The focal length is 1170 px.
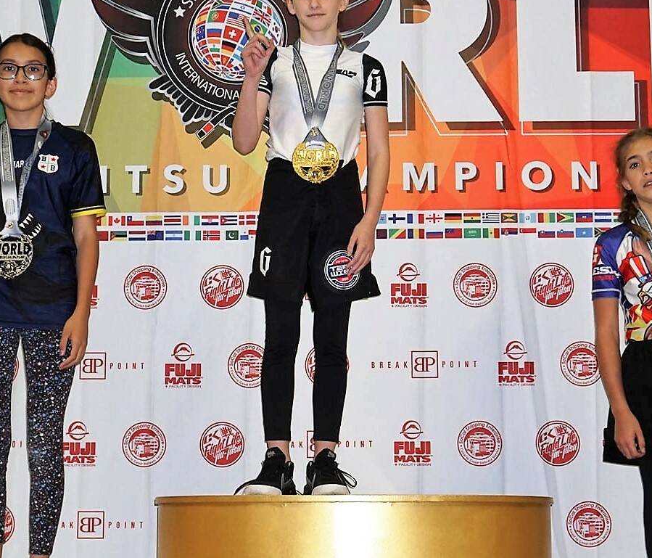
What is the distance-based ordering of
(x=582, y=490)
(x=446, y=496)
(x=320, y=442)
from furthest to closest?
1. (x=582, y=490)
2. (x=320, y=442)
3. (x=446, y=496)

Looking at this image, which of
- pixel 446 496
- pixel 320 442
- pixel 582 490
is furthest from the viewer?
pixel 582 490

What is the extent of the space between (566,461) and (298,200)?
1.29 metres

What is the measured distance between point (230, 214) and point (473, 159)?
0.81 meters

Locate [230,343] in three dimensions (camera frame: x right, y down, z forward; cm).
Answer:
(-30, 21, 378)

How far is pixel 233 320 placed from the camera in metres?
3.79

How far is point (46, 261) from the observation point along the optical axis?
3108mm

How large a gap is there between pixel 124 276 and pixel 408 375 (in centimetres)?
97

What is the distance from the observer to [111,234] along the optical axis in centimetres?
380

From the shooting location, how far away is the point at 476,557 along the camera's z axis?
243 centimetres

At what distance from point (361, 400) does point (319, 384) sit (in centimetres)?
75

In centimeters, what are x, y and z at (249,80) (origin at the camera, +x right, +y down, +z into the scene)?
(-21, -53, 314)

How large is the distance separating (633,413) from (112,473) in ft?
5.36

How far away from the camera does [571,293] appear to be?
3.77m

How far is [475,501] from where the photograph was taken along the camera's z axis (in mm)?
2432

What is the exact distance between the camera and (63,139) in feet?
10.5

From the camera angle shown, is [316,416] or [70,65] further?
[70,65]

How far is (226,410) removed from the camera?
12.3ft

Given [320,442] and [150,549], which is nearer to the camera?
[320,442]

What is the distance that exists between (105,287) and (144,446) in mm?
521

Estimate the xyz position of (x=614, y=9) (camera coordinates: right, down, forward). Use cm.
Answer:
(96, -90, 386)

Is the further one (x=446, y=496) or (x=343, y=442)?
(x=343, y=442)

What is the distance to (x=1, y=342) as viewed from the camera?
3.07 meters
